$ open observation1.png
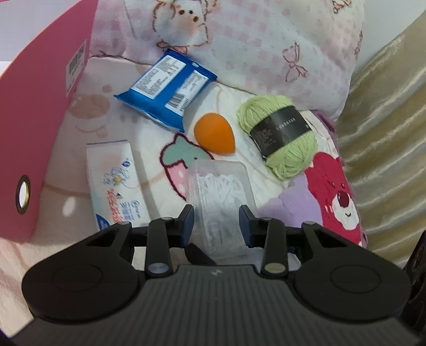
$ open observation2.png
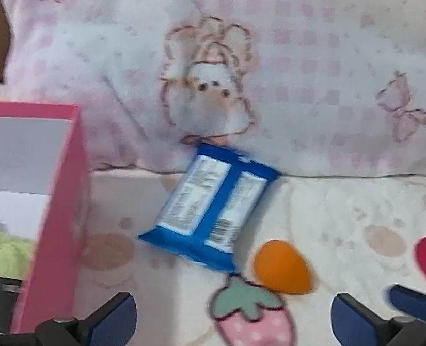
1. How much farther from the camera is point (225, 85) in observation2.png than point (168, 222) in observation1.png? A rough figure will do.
0.25m
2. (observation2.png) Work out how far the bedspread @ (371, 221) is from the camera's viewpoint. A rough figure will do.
Approximately 0.37m
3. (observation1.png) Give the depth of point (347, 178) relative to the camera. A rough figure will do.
Approximately 0.64m
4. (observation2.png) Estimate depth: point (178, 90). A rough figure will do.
Approximately 0.34m
